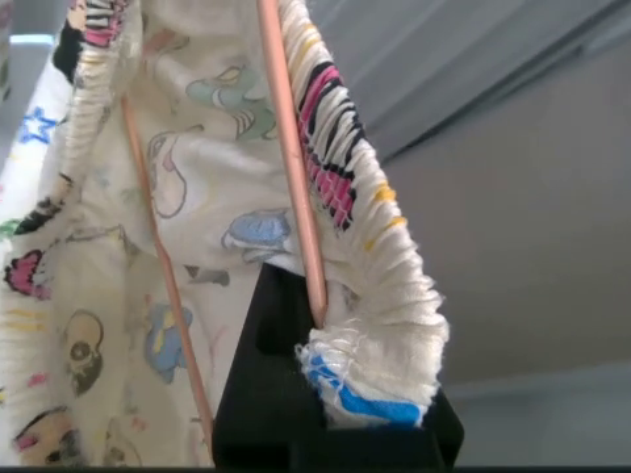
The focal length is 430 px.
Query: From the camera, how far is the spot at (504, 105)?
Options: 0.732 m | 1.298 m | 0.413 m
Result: 1.298 m
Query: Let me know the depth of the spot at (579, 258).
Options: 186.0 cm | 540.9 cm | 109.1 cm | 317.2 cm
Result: 109.1 cm
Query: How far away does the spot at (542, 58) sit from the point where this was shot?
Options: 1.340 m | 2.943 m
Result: 1.340 m
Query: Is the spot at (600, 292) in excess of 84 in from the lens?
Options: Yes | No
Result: No
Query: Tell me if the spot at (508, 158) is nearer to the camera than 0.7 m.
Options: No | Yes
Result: No
